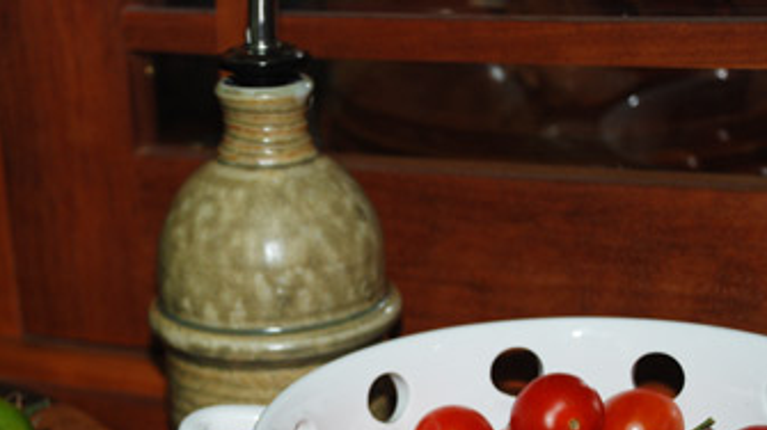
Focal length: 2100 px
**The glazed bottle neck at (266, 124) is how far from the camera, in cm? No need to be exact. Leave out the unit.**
76

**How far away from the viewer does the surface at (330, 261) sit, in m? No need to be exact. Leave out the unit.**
0.77

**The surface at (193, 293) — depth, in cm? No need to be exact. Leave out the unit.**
78

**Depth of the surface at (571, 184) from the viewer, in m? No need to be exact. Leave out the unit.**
0.80

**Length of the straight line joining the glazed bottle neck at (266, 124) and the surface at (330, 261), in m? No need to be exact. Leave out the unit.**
0.06

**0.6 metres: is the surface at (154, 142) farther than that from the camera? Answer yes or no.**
Yes.

